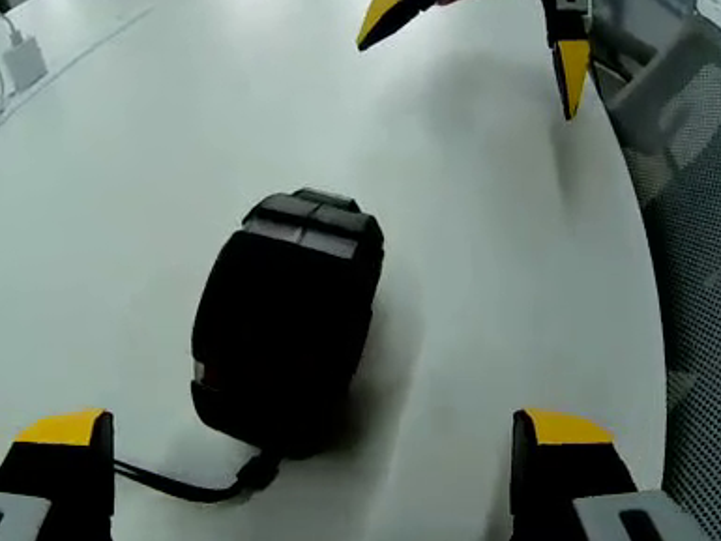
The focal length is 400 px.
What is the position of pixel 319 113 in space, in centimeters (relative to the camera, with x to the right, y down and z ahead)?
(-3.0, -11.7, 27.8)

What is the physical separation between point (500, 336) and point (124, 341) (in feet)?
0.616

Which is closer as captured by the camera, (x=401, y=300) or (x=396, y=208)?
(x=401, y=300)

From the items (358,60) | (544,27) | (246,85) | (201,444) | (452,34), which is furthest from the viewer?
(544,27)

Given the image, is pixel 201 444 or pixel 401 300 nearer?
pixel 201 444

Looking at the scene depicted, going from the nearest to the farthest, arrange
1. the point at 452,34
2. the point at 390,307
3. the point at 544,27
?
the point at 390,307
the point at 452,34
the point at 544,27

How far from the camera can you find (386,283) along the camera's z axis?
0.202m

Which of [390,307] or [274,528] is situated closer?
[274,528]

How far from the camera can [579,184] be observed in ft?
0.856

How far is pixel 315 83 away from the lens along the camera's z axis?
0.992 ft

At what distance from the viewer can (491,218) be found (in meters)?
0.233

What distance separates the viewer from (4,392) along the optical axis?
0.455ft

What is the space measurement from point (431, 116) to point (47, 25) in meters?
0.679

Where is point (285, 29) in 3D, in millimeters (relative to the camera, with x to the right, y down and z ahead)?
(-78, -263, 370)

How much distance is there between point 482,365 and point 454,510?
0.230ft

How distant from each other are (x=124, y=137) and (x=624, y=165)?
1.359 ft

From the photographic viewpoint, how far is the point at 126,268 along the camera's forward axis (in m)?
0.191

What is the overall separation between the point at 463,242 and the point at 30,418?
0.832 ft

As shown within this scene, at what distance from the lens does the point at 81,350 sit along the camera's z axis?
6.35 inches

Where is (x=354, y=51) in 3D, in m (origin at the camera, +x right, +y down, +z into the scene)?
(-0.002, -0.212, 0.343)

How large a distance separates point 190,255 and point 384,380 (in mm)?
121

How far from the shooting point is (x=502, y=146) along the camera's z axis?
27.5cm

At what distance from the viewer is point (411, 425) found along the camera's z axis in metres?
0.164
